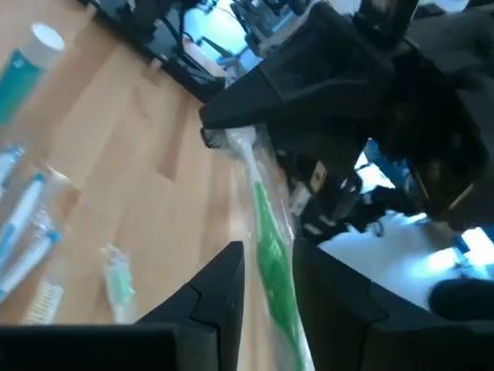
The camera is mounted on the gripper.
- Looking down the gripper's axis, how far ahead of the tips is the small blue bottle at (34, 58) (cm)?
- 15.1 cm
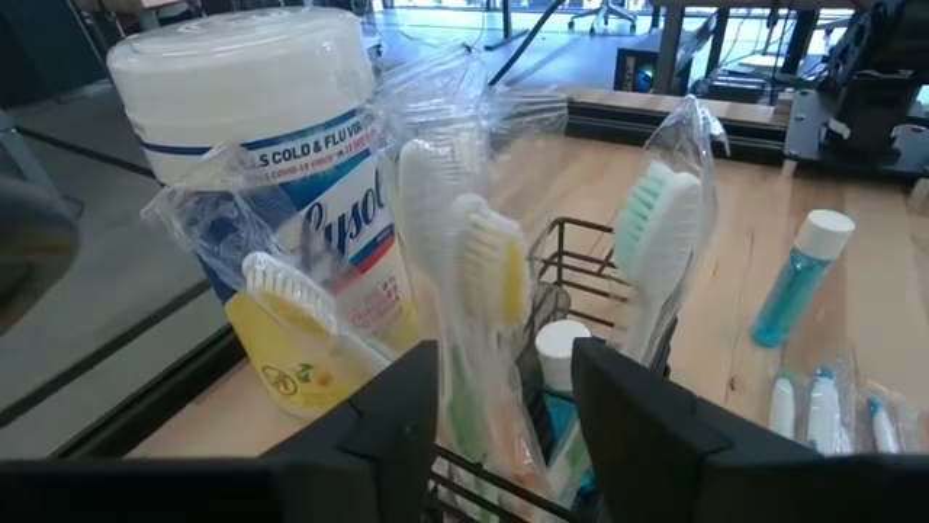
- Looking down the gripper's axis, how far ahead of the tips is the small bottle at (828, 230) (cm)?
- 15.1 cm
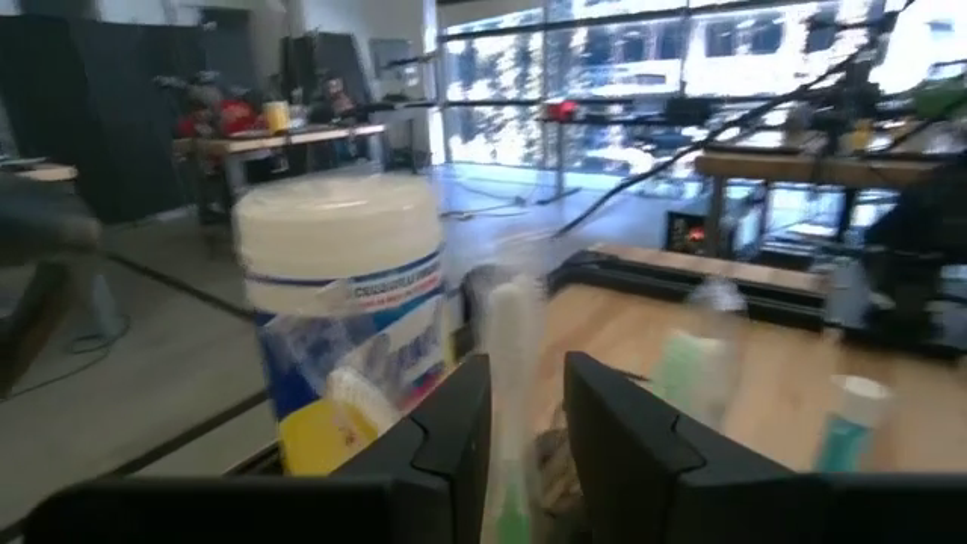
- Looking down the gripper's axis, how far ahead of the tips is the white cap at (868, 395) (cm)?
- 13.8 cm
